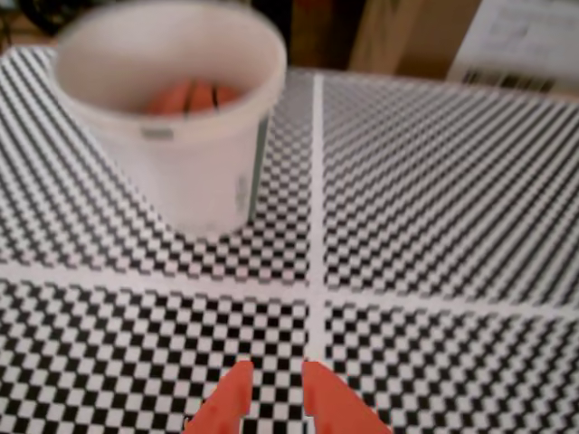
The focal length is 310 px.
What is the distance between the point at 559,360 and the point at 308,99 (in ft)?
0.732

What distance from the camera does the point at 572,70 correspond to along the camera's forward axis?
378 millimetres

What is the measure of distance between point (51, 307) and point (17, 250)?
0.039 m

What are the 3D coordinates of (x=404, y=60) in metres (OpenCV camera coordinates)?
(0.163, -0.225, 0.438)

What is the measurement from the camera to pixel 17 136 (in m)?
0.193

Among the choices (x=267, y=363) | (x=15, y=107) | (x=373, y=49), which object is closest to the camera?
(x=267, y=363)

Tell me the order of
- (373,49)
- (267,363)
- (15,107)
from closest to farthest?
(267,363)
(15,107)
(373,49)

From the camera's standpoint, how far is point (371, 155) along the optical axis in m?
0.217

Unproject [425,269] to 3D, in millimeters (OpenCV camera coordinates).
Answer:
(79, 28, 181)

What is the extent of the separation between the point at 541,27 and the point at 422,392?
0.429 m

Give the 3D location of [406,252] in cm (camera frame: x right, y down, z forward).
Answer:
(7.0, 1.8, 18.5)

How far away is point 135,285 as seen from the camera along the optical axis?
0.515ft

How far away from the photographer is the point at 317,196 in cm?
19.6

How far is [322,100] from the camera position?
0.777 feet

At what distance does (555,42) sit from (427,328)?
40.8 cm

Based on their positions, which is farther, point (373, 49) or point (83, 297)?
point (373, 49)

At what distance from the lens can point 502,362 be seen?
0.529 ft

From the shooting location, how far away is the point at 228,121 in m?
0.096

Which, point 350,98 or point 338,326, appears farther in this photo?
point 350,98

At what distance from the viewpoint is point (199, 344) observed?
0.486 ft

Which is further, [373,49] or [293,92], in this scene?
[373,49]

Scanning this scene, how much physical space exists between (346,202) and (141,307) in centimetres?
12.8

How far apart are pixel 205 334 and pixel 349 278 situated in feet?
0.263
